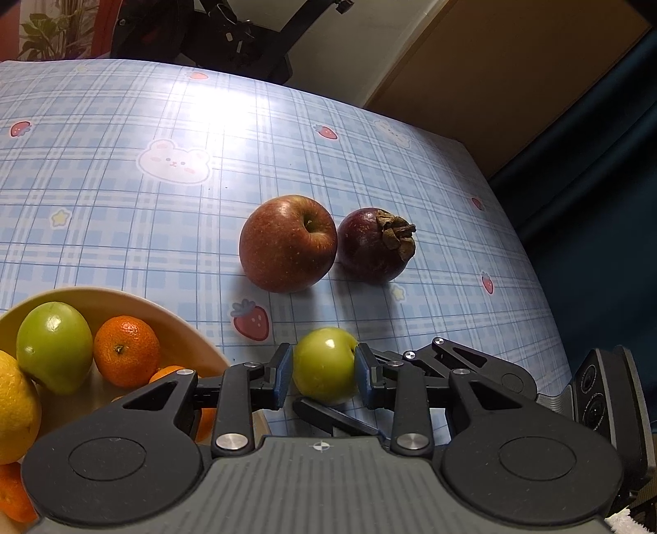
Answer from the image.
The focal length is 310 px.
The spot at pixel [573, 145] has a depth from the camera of 15.6 inches.
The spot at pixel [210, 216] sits 8.0 inches from the camera.
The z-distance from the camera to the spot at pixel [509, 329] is 12.3 inches.
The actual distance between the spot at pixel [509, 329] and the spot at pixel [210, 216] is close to 13.1 inches.
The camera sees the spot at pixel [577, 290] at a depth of 15.1 inches.
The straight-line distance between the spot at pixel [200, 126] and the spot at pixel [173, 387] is 9.5 inches.
